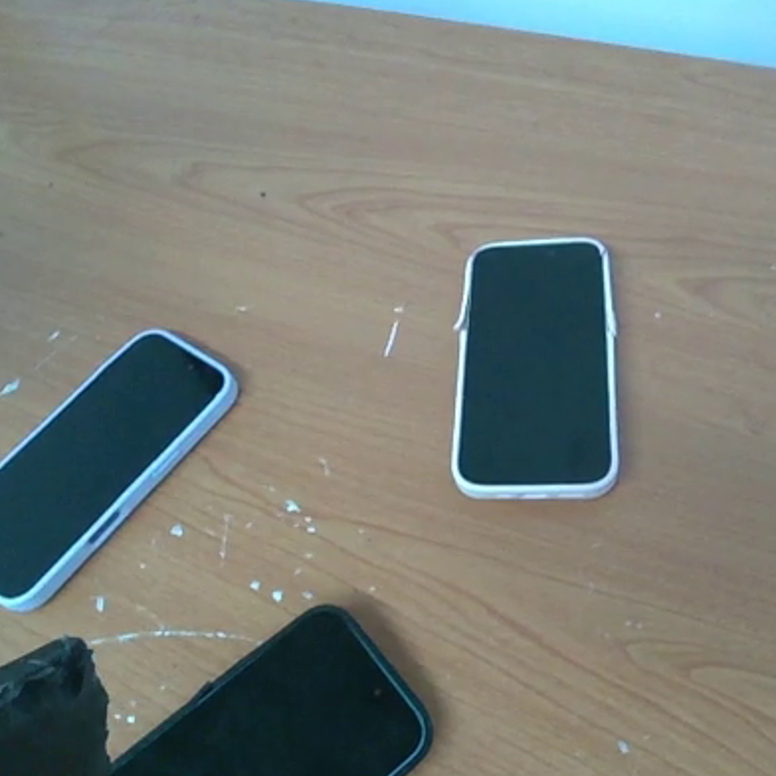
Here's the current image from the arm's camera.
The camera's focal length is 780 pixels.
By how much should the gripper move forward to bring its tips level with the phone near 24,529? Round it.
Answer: 23 centimeters
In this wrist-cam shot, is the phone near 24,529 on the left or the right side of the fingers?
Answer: Left
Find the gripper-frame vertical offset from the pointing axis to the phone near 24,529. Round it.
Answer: 14 centimeters down
